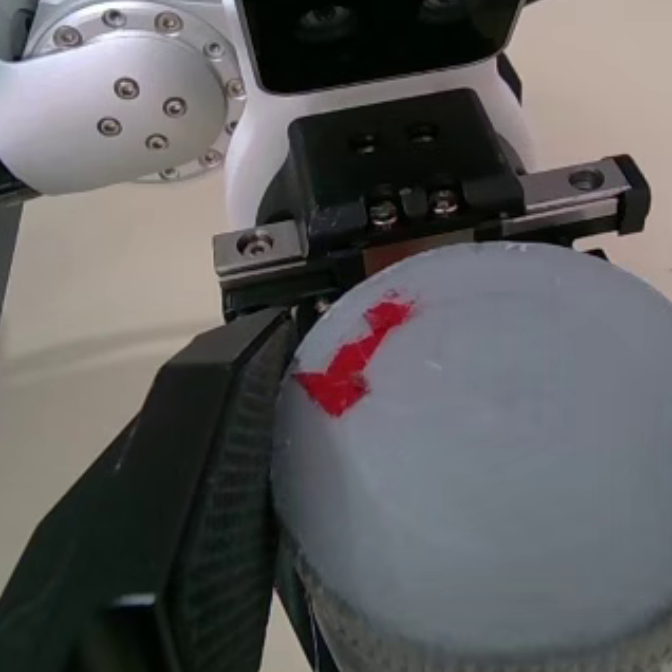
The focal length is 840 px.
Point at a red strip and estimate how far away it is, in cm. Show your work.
Pixel: (337, 389)
Edges: (313, 398), (413, 313)
Span in pixels = sqrt((413 - 313)**2 + (398 - 313)**2) = 131 px
True span ~ 1.4 cm
Distance = focal length * true span / span in pixels = 840 * 1.4 / 131 = 9.0 cm
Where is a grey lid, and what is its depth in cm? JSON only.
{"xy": [523, 495], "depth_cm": 7.6}
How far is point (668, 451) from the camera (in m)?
0.079
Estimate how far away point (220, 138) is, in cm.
22.0
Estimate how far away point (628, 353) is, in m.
0.086
